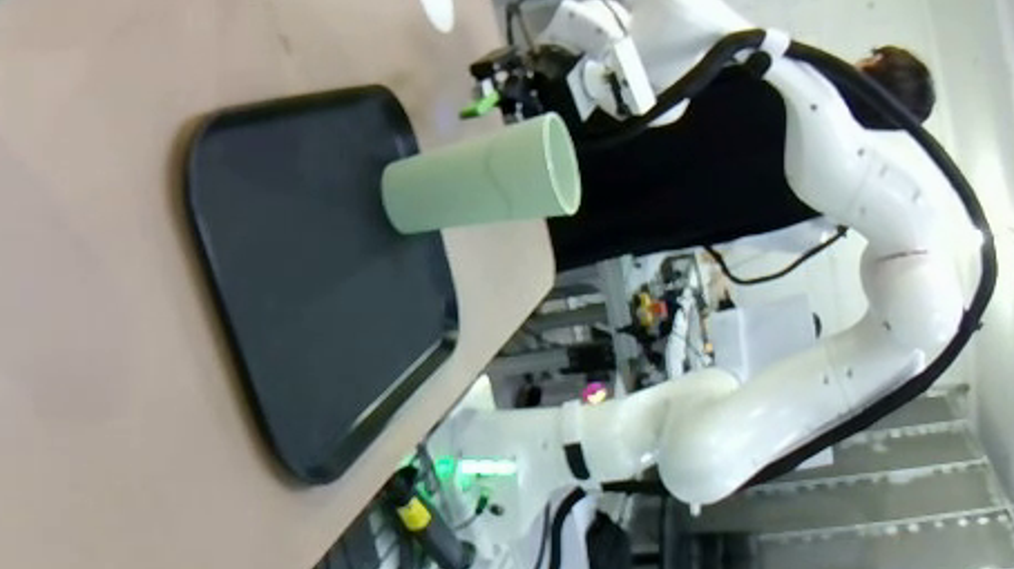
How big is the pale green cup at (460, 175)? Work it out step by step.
Physical size: about 17.1 cm
Edge pixels: (383, 184), (576, 163)
Apparent size = sqrt((576 - 383)^2 + (184 - 163)^2) = 194 px
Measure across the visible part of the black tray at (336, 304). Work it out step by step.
Physical size: about 26.7 cm
Edge pixels: (282, 100), (371, 441)
Apparent size = sqrt((371 - 282)^2 + (441 - 100)^2) = 352 px
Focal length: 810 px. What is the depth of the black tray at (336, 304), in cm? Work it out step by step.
Distance from the camera = focal length * physical size / apparent size = 810 * 26.7 / 352 = 61.4 cm
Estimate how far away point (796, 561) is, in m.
4.11
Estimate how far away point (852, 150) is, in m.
0.80
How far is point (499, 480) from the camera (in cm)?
107.5
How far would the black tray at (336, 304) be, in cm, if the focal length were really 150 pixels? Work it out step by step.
Distance from the camera = focal length * physical size / apparent size = 150 * 26.7 / 352 = 11.4 cm
